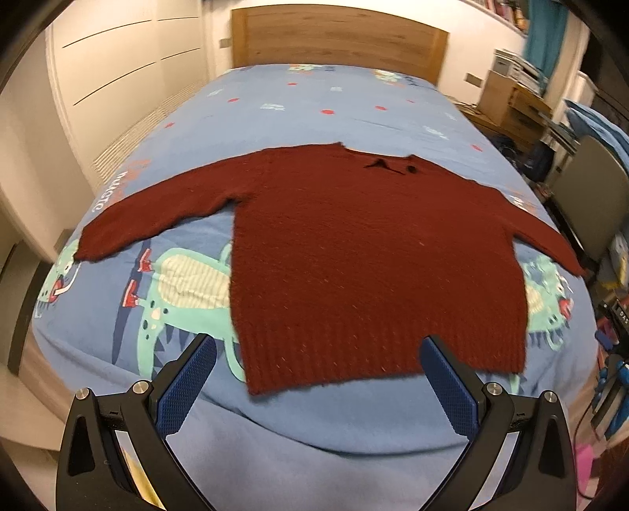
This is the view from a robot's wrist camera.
<question>For this photo, is pixel 350,442 or pixel 476,161 closer to the camera?</question>
<answer>pixel 350,442</answer>
<question>What is the Euclidean distance between pixel 350,442 and pixel 173,198?</question>
<answer>48.7 cm</answer>
<question>Could you figure out which of pixel 173,198 and pixel 201,436 is farther away?</question>
<answer>pixel 173,198</answer>
<question>Say the depth of pixel 221,133.</question>
<answer>56.4 cm</answer>
